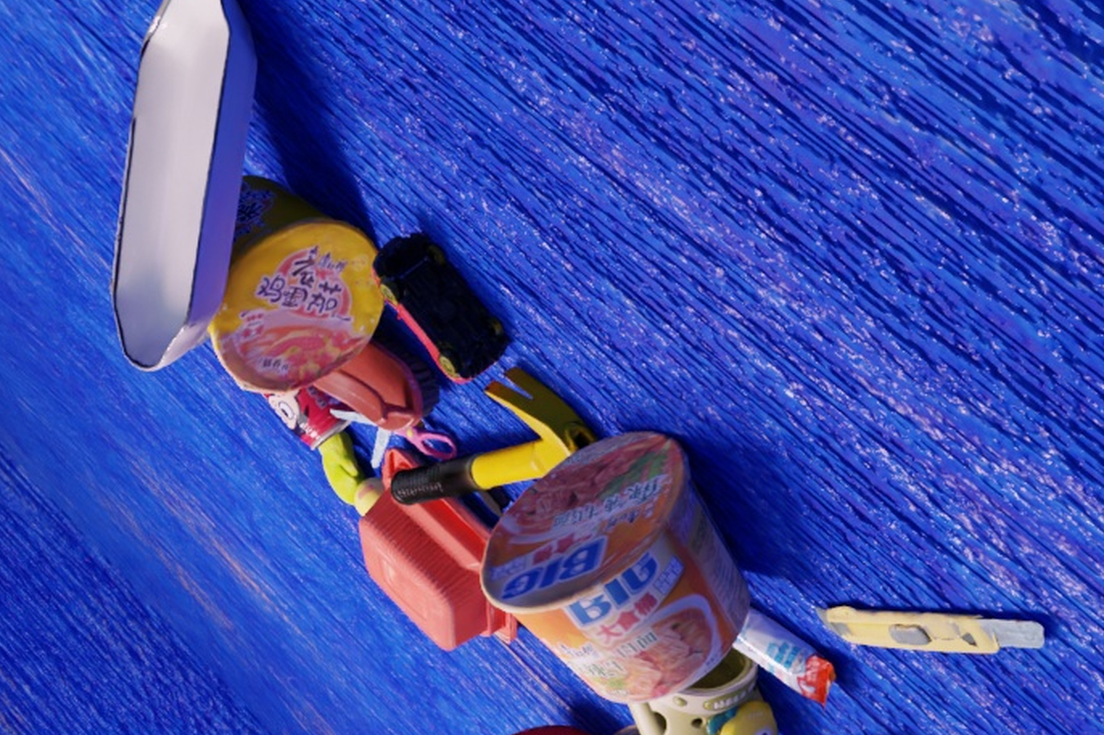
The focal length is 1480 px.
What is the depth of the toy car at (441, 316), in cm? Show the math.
Opposite edges: (388, 241), (488, 367)
True size ≈ 10.7 cm
Size in the image = √((488 − 388)² + (367 − 241)²) = 161 px
Depth = focal length × true size / size in the image = 1480 × 10.7 / 161 = 98.4 cm
